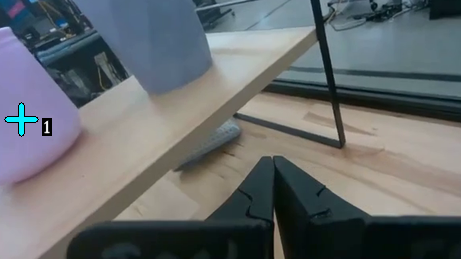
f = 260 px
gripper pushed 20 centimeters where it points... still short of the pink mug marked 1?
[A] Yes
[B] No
B

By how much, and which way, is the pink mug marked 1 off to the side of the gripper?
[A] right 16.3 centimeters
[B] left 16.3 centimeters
B

